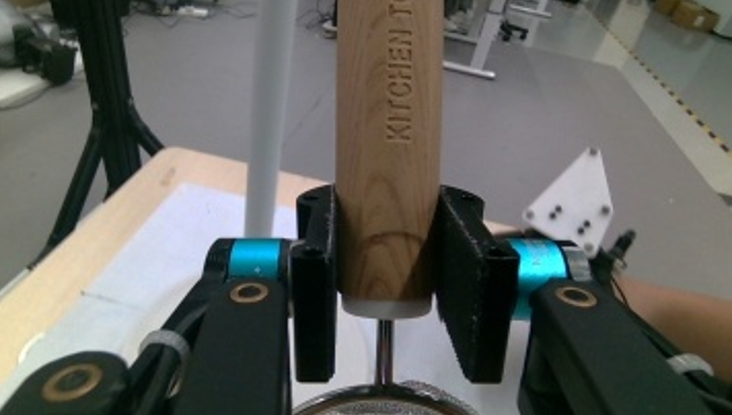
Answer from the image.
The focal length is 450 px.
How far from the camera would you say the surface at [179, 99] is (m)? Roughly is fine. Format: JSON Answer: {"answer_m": 2.0}
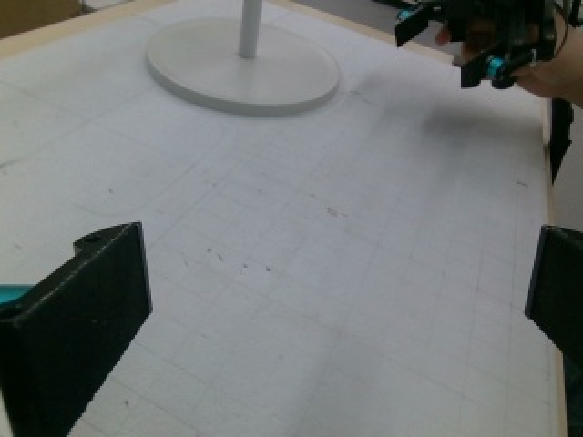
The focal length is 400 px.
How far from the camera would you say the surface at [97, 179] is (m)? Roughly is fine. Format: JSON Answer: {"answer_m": 0.3}
